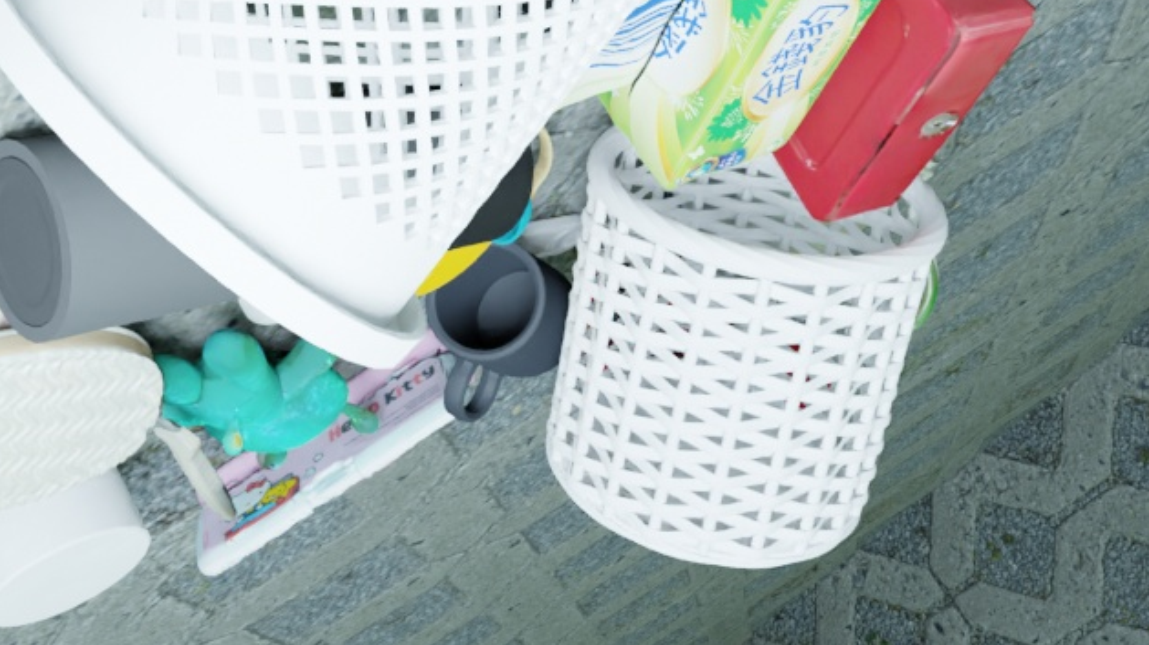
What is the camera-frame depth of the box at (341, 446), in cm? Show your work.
Opposite edges: (196, 530), (451, 363)
Physical size parallel to the image plane: about 19.4 cm
Apparent size = sqrt((451 - 196)^2 + (530 - 363)^2) = 305 px
Focal length: about 1680 px
Distance = focal length * physical size / apparent size = 1680 * 19.4 / 305 = 106.9 cm
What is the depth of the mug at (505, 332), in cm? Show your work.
Opposite edges: (486, 251), (485, 413)
Physical size parallel to the image plane: about 9.4 cm
Apparent size = sqrt((486 - 485)^2 + (413 - 251)^2) = 162 px
Distance = focal length * physical size / apparent size = 1680 * 9.4 / 162 = 97.5 cm
